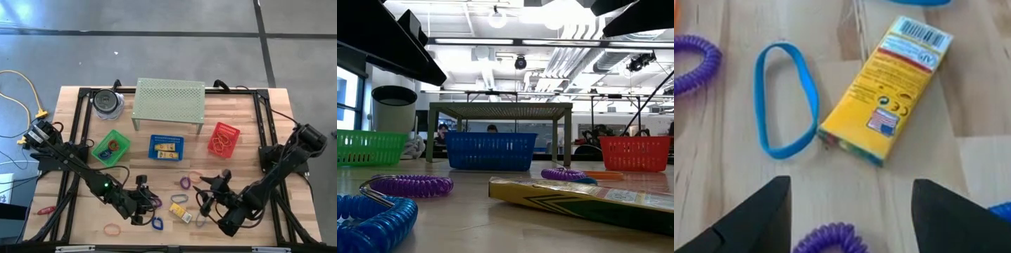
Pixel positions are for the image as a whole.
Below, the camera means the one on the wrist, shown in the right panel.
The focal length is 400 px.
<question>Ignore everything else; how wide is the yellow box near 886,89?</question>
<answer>Something like 3.6 cm.</answer>
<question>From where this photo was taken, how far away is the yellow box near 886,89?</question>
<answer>Roughly 21.3 cm.</answer>
